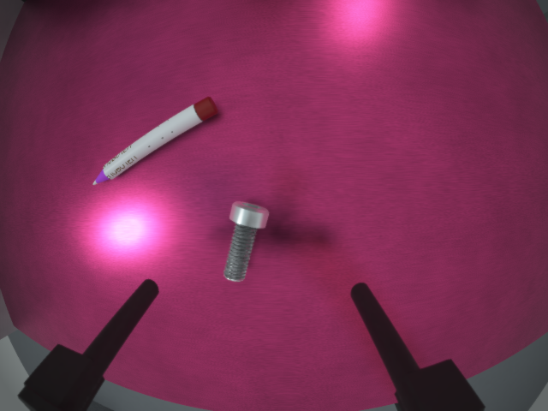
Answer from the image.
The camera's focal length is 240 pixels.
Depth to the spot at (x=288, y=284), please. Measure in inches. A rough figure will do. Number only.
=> 7
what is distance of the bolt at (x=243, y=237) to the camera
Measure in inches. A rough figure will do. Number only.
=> 6
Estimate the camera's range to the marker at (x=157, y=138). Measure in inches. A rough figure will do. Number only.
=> 6
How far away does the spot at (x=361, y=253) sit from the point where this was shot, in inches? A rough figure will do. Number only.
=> 7
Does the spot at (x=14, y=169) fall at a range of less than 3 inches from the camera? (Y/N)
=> N.
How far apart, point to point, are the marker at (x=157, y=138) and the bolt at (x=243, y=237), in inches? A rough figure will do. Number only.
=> 4
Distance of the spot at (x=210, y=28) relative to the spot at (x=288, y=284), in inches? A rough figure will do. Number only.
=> 9
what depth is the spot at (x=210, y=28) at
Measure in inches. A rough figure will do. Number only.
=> 6
